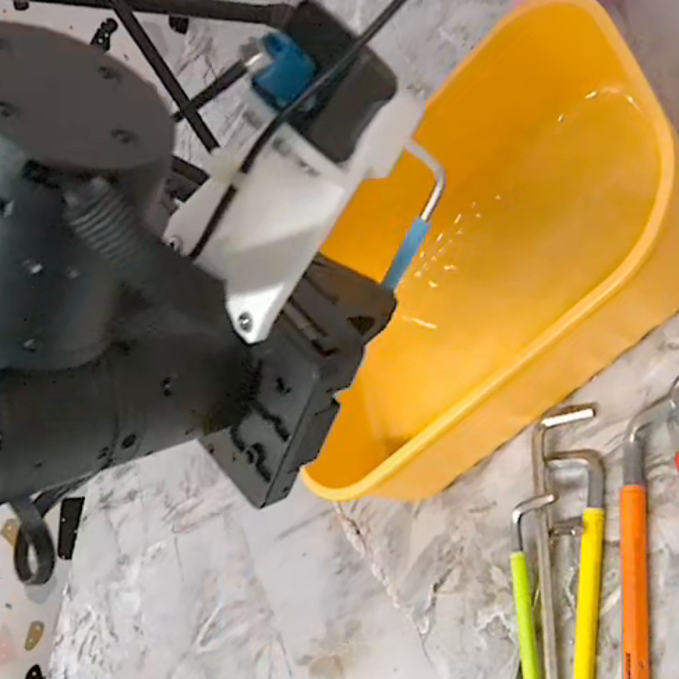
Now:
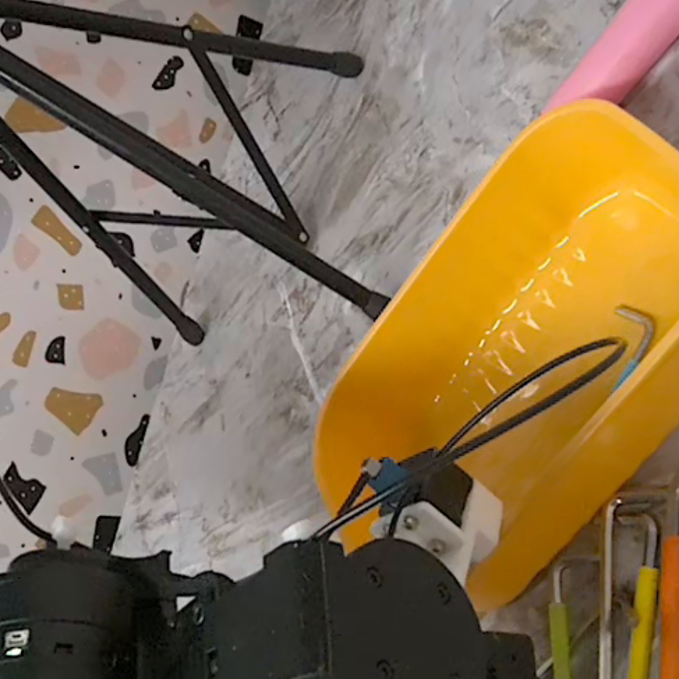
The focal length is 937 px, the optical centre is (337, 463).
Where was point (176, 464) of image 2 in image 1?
hidden
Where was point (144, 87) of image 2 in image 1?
hidden
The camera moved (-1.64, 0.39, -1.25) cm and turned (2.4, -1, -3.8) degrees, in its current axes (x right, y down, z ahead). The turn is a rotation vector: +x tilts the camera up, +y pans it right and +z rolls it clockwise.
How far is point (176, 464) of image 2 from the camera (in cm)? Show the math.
In image 1: hidden, so can't triangulate
Estimated depth: about 80.7 cm
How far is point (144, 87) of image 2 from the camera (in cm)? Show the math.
In image 1: hidden, so can't triangulate
Estimated depth: about 89.0 cm
